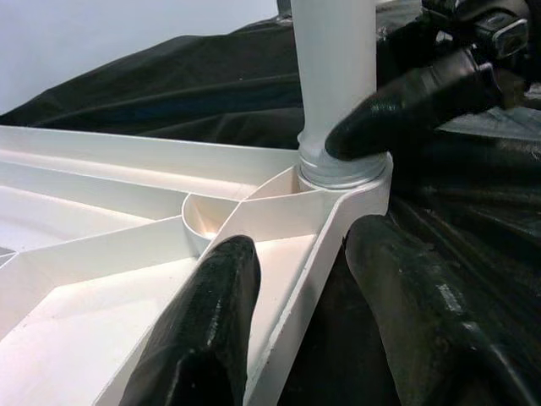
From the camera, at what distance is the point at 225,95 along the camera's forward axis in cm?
33.1

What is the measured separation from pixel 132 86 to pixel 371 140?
0.339 m

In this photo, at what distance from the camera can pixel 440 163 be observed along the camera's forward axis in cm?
20.4

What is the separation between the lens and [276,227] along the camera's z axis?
0.581ft

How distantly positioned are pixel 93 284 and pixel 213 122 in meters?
0.166

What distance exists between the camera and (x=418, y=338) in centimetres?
6.3

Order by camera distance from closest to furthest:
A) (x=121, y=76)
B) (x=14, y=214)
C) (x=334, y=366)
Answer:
(x=334, y=366), (x=14, y=214), (x=121, y=76)

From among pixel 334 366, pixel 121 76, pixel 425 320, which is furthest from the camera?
pixel 121 76

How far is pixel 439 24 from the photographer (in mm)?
156

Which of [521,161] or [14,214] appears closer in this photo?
[521,161]

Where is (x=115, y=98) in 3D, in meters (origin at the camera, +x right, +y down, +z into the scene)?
(-0.176, -0.116, 0.386)

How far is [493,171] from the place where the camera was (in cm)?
19.0

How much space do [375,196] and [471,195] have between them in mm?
54

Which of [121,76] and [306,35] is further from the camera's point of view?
[121,76]

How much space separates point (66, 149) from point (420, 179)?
0.943ft

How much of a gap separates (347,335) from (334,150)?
0.078 m

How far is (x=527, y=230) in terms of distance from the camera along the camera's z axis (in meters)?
0.160

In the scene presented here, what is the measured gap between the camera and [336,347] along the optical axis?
0.447ft

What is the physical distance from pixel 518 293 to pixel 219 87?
0.959ft

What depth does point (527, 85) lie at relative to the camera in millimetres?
147

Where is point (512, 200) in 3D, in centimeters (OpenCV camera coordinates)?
(12.1, -0.1, 17.4)

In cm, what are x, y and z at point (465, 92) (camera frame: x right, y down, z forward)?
(7.7, -4.4, 13.8)
